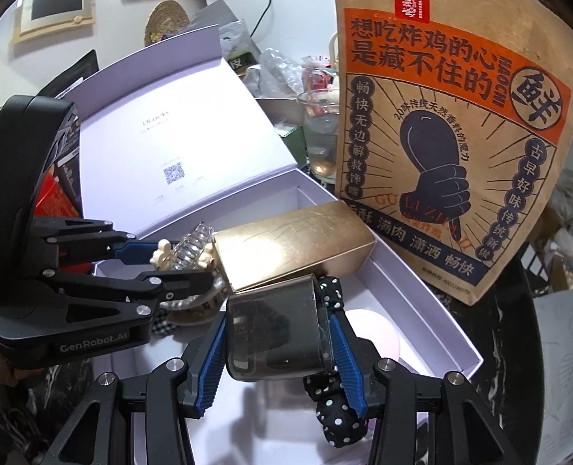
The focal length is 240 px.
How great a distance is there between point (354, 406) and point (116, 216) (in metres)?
0.240

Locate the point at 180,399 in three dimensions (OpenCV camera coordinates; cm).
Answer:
(-3.3, 5.1, 5.7)

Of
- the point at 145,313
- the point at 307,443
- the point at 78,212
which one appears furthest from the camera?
the point at 78,212

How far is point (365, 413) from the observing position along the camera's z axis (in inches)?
2.15

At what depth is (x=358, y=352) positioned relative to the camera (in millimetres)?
78

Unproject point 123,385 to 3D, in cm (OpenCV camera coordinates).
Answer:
(-5.7, 5.2, 5.8)

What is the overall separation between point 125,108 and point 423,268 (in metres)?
0.376

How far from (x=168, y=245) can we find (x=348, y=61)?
0.173m

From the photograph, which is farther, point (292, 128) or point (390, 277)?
point (292, 128)

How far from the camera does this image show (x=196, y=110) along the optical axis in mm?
236

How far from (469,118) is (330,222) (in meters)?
0.114

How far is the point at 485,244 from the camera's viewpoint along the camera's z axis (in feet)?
0.415

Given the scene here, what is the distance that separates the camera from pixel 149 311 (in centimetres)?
9.3

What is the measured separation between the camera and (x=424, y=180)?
0.141 meters

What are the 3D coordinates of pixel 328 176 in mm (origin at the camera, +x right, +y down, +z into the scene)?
(51, -69, 291)

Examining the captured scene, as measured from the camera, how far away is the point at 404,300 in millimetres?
147

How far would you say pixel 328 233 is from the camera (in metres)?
0.154

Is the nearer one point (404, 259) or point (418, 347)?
point (418, 347)

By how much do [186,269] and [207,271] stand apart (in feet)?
0.052

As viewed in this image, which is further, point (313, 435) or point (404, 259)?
point (404, 259)

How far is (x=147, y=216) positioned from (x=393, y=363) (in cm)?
21.8

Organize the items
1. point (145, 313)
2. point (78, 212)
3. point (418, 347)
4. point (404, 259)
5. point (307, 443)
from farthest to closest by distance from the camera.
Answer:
point (78, 212), point (404, 259), point (418, 347), point (307, 443), point (145, 313)

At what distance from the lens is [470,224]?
130 millimetres
